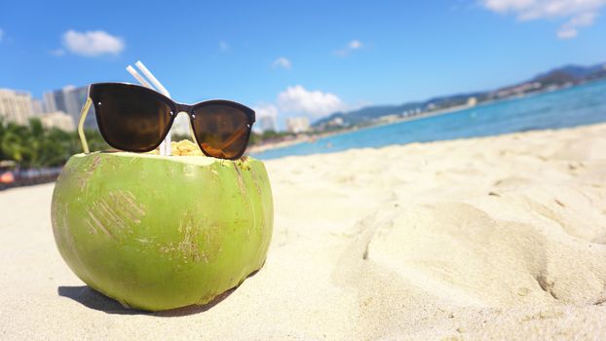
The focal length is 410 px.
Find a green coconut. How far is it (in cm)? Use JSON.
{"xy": [163, 224], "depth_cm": 30.7}
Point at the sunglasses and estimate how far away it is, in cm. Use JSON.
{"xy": [158, 116], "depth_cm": 34.5}
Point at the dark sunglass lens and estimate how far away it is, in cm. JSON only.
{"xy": [131, 117], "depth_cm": 33.7}
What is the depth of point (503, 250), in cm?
40.2
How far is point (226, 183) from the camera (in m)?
0.338
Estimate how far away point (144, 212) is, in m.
0.306
